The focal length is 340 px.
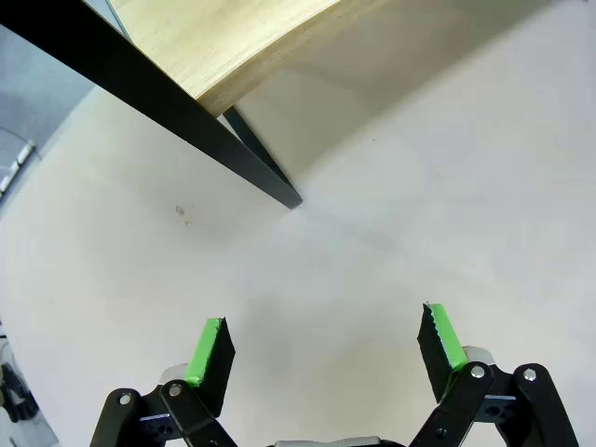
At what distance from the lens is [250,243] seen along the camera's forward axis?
9.77 inches

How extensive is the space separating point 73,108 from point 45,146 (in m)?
0.056

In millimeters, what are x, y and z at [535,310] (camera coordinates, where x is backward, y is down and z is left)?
(-208, 62, -179)

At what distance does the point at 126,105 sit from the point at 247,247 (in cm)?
18.6

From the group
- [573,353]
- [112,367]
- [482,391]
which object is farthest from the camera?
[112,367]

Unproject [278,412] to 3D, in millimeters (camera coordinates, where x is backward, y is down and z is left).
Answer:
(-233, 141, 16)

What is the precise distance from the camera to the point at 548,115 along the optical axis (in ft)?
0.712

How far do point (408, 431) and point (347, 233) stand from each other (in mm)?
160

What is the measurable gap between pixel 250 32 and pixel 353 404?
239mm

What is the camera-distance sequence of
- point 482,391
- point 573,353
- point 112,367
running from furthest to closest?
point 112,367 → point 573,353 → point 482,391

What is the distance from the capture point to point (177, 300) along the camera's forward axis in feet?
0.833

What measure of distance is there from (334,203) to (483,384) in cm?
17.7

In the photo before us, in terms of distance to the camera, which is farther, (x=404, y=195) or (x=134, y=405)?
(x=404, y=195)

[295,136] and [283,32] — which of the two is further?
[295,136]

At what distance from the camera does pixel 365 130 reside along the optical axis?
0.242m

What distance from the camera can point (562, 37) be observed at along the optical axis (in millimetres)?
217

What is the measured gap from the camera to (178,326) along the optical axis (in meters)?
0.252

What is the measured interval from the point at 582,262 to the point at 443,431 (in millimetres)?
239

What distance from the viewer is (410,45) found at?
0.791 ft

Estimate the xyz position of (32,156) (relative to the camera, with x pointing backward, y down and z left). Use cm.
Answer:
(-30.0, -8.4, 31.2)

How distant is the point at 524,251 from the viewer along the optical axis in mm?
214

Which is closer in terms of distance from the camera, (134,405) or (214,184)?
(134,405)

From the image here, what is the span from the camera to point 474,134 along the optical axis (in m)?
0.227
